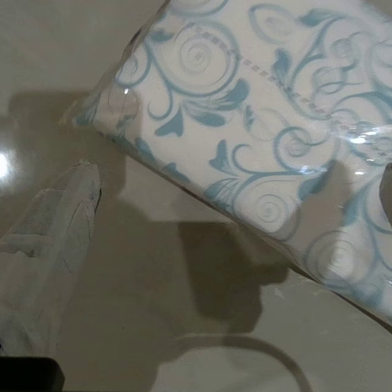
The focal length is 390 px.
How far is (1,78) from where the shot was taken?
0.180m

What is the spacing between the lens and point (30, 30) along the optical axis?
0.182 metres

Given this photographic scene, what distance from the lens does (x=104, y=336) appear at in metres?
0.184

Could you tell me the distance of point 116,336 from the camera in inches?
7.28
